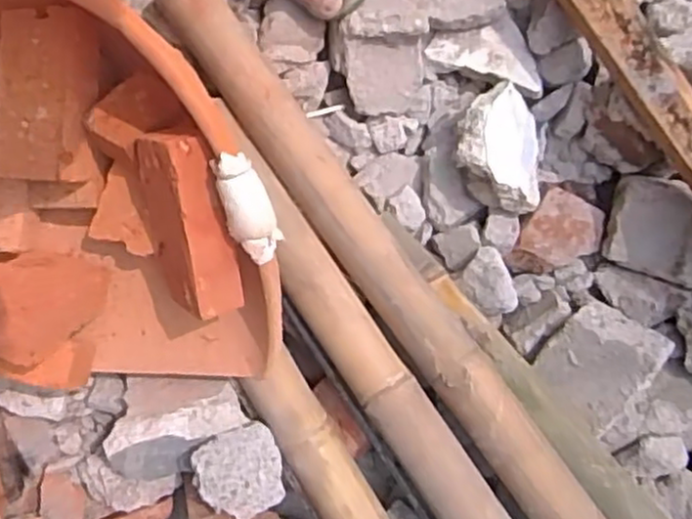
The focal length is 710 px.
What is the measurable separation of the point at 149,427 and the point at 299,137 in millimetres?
321

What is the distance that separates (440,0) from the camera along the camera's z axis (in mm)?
810

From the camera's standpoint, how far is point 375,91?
31.31 inches

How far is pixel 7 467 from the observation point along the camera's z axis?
0.643 m

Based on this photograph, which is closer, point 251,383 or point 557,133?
point 251,383

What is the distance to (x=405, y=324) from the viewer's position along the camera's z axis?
2.360 ft

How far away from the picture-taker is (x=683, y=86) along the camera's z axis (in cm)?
72.0

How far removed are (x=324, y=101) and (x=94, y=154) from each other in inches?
11.00

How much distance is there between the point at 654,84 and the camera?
721 millimetres

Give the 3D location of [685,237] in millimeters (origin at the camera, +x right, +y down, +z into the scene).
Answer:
(350, -22, 770)

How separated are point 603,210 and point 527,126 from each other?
0.433 ft

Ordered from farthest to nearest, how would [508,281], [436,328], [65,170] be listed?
[508,281], [436,328], [65,170]

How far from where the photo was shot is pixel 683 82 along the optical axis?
721 mm

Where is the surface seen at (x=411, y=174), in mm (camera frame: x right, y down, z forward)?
(74, -98, 828)

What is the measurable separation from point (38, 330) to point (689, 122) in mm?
626

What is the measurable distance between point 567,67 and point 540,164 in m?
0.111

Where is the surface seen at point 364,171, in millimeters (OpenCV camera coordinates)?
(19, -100, 813)

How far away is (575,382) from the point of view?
2.484 ft

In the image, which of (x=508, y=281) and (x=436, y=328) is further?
(x=508, y=281)

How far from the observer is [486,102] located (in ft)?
2.526

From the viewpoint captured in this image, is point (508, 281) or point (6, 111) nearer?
point (6, 111)

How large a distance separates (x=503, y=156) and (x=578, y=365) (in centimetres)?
22.9

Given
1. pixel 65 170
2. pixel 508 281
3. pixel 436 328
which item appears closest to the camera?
pixel 65 170
